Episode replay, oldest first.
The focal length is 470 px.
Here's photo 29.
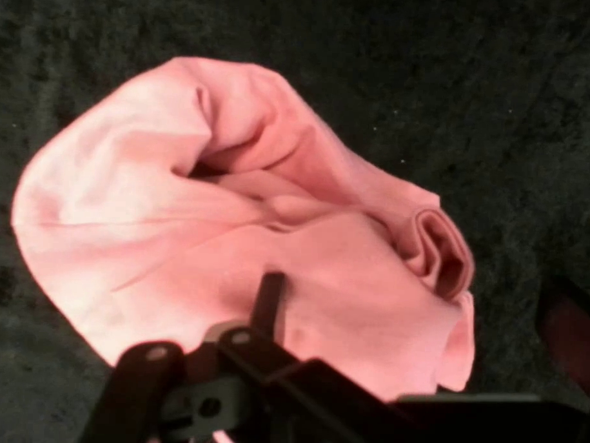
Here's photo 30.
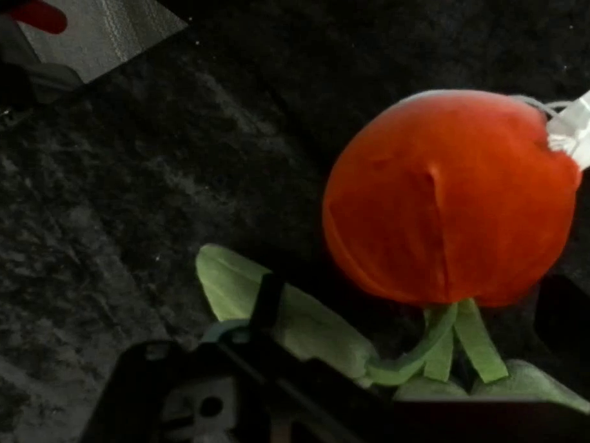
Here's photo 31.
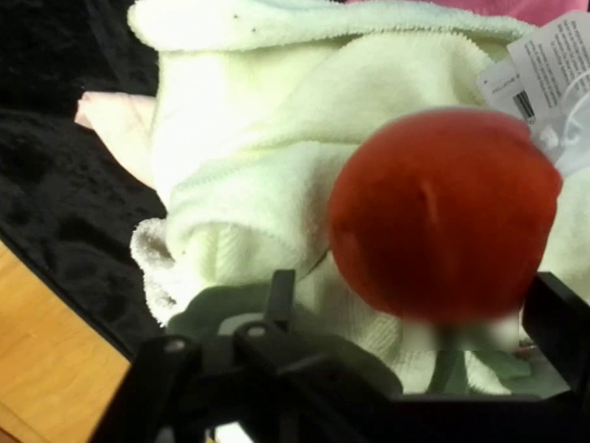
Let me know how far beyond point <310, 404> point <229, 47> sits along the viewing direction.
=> 10.4 centimeters.
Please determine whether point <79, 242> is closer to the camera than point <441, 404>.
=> No.
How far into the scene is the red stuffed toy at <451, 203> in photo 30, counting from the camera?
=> 14.1 centimeters.
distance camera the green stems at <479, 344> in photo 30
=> 16.6 centimeters.
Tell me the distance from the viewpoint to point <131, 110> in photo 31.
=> 26.7 centimeters.
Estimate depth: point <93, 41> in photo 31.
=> 27.4 centimeters.
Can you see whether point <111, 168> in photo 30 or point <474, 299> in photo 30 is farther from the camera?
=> Point <111, 168> in photo 30.
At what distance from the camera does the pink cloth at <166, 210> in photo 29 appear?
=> 16.1 centimeters.
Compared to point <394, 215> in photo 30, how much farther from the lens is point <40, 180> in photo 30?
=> 7.8 centimeters.
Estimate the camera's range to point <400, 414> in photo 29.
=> 7.9 centimeters.
